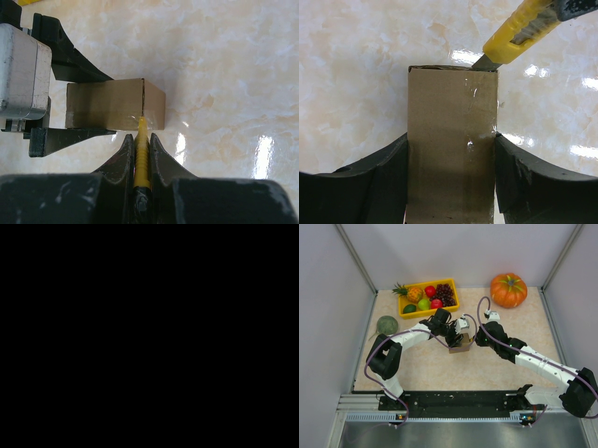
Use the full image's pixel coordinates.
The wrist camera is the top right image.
Along the gripper's pointing direction, how far is the fingertip plane from the yellow plastic utility knife at (518,37) (cm)? Digits only. 0.7
Which side would I find the yellow plastic utility knife at (518,37) on relative to my fingers, left or right? right
